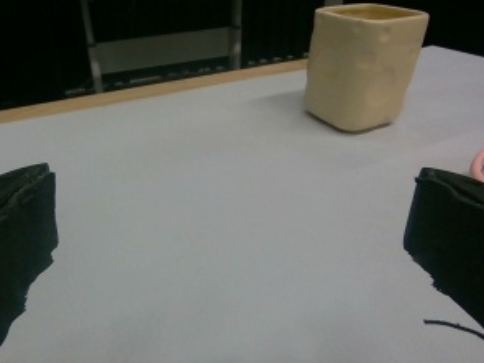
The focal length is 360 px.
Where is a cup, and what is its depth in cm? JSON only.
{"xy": [366, 38], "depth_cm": 31.2}
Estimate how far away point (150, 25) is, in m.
1.786
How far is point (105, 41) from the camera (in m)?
1.738
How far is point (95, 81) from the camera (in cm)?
168.6
